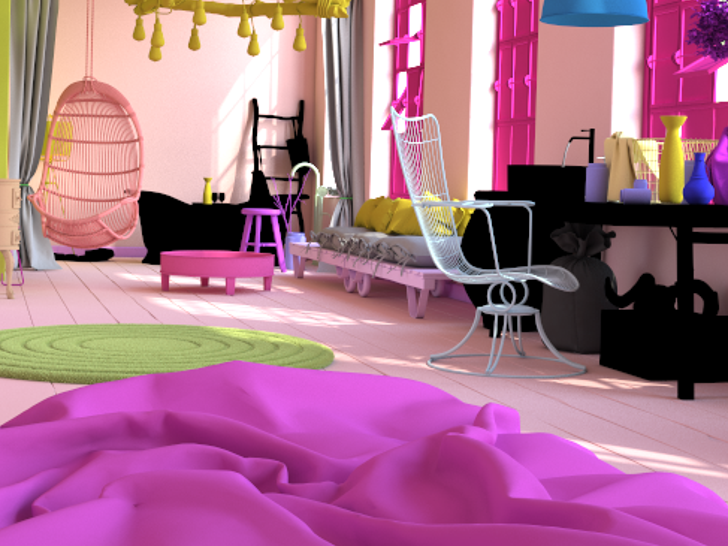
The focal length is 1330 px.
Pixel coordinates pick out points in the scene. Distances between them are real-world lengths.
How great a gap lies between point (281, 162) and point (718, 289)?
841 cm

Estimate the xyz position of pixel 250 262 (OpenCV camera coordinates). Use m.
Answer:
(-0.85, -0.08, 9.89)

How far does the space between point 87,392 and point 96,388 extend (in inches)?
1.1

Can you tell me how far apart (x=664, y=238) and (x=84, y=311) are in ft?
11.9

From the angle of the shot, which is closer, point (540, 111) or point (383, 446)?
point (383, 446)

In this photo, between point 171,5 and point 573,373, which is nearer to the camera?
point 573,373

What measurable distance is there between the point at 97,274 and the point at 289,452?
9584 millimetres

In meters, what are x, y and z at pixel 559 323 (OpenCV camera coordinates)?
(1.03, 0.27, 7.06)

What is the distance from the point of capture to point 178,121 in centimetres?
1414

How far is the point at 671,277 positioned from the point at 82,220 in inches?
185

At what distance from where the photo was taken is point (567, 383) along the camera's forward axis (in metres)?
5.96

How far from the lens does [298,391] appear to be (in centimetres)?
272

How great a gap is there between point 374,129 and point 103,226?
3.35 metres

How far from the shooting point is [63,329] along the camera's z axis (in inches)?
274

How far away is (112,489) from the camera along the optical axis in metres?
1.92

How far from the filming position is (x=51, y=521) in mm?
1759

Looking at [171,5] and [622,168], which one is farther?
[171,5]

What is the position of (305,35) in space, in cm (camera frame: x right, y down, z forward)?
(-64, -261, 1445)

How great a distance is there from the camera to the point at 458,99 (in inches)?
400

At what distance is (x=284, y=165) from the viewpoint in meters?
14.5

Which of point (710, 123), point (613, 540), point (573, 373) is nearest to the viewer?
point (613, 540)

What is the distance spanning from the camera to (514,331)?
26.2ft

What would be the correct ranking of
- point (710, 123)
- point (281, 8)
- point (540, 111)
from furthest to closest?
point (281, 8) → point (540, 111) → point (710, 123)
